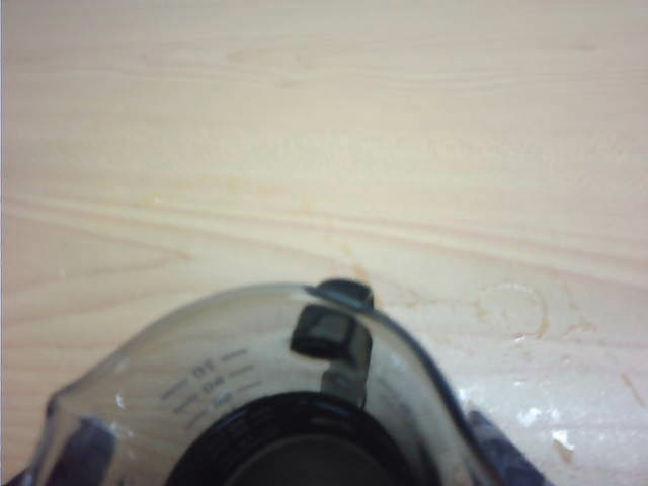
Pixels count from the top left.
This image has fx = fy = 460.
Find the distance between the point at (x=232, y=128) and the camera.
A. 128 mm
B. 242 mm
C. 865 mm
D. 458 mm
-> B
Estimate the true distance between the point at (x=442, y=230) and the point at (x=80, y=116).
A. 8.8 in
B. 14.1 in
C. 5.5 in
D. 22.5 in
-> A
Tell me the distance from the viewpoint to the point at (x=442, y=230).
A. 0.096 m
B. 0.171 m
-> B
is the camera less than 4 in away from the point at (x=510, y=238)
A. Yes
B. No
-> B
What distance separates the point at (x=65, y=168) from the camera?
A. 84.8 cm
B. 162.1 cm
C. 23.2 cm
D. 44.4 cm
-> C
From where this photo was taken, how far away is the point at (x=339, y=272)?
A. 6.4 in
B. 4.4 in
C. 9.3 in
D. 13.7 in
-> A
